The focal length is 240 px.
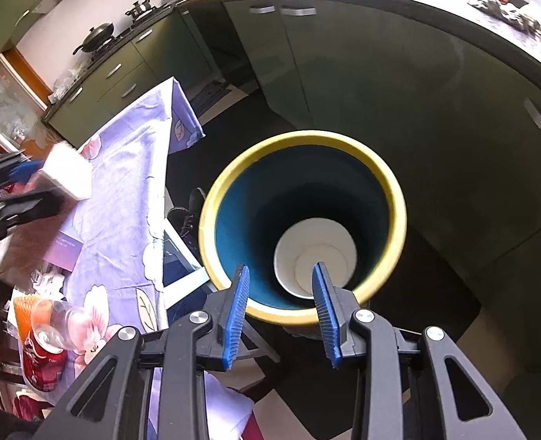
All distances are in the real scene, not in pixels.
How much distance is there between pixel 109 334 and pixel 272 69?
3.228ft

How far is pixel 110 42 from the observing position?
1.17 metres

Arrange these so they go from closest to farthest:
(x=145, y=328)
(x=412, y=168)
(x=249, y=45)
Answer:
(x=145, y=328) < (x=412, y=168) < (x=249, y=45)

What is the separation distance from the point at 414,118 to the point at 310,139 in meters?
0.31

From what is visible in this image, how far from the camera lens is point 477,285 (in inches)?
21.45

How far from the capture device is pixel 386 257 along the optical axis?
0.21 metres

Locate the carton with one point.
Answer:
[67,173]

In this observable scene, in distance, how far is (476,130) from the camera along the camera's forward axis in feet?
0.93

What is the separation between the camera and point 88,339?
0.713 ft

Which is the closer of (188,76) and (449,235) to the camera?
(449,235)

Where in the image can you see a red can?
(44,362)

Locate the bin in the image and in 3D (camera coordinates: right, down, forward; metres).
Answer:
(303, 140), at (0.043, -0.103, 0.299)

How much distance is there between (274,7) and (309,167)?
56.0 centimetres

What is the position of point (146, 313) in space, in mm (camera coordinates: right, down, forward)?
(-125, 94, 205)

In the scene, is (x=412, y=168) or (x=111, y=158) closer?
(x=111, y=158)

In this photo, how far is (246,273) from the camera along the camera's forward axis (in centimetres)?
11.6

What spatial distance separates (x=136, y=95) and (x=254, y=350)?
1.83 metres

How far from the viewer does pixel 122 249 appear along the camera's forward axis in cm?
25.4

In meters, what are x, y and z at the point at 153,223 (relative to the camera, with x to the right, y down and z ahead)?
(-0.130, 0.004, 0.246)

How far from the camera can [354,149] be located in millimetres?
268
